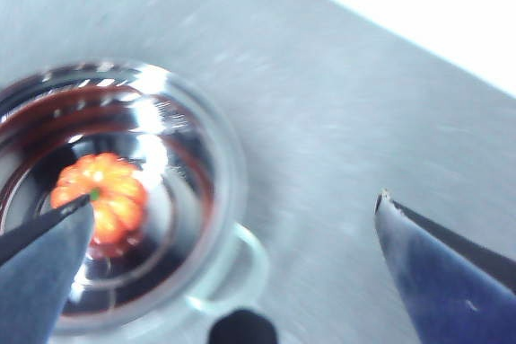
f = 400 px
In this image, the orange pumpkin sits on the gripper's left.
In this image, the pot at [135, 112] sits on the gripper's left.
Projected onto the approach axis, the distance from the fingertips to the pot comes to 261mm.
